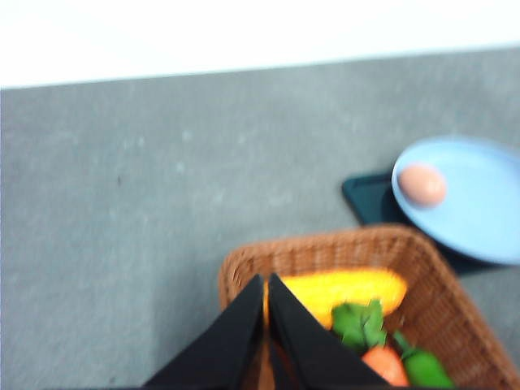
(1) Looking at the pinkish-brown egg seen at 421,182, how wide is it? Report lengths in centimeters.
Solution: 6.0 cm.
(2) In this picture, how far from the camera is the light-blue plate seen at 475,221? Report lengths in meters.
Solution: 0.461 m.
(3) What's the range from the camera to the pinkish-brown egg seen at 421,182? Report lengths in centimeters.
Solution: 45.3 cm.
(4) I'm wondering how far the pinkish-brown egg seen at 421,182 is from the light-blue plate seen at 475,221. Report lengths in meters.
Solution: 0.086 m.
